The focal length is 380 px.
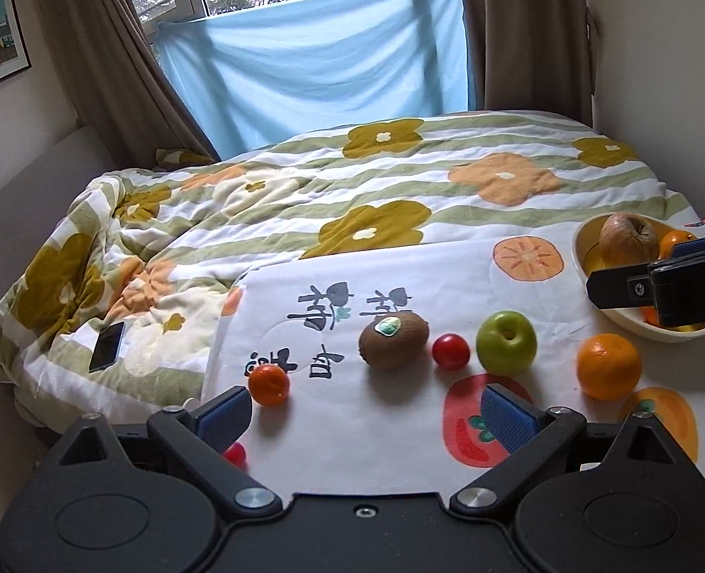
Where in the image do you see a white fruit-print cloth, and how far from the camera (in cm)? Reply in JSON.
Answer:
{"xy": [373, 439], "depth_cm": 27.5}

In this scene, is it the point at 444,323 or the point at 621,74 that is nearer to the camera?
the point at 444,323

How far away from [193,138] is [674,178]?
1.882m

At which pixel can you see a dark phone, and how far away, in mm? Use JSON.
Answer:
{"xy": [108, 347], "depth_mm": 698}

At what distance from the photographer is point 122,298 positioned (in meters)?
0.829

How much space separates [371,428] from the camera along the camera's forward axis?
282mm

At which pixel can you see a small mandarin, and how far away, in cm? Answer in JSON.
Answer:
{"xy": [269, 384], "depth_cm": 30.1}

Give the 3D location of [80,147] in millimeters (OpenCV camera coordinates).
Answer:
(-1125, -586, 1176)

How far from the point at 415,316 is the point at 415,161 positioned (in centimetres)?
80.5

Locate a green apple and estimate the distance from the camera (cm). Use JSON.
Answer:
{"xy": [506, 343], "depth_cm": 26.5}

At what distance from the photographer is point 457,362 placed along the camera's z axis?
0.295 m

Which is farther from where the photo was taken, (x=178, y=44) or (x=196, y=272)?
(x=178, y=44)

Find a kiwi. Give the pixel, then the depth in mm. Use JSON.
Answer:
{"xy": [394, 341], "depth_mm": 303}

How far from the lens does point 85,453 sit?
7.2 cm

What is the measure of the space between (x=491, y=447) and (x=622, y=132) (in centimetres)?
139.6

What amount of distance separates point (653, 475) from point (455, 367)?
9.71 inches

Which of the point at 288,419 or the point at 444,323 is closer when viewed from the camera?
the point at 288,419

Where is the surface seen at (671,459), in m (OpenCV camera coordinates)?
(0.076, 0.040, 0.058)

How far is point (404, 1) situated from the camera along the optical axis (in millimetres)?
1191

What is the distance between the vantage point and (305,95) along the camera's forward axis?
145.7 centimetres

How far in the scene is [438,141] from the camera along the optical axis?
3.537 feet

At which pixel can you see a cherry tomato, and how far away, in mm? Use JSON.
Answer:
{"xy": [451, 352], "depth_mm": 296}

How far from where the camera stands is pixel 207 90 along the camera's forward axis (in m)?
1.414
